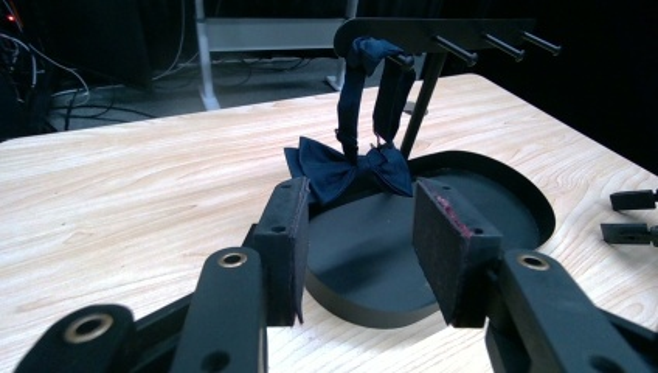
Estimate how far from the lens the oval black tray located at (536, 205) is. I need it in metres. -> 0.39 m.
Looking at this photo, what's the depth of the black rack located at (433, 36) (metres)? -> 0.25 m.
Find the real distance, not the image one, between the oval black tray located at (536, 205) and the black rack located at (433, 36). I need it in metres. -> 0.25 m.
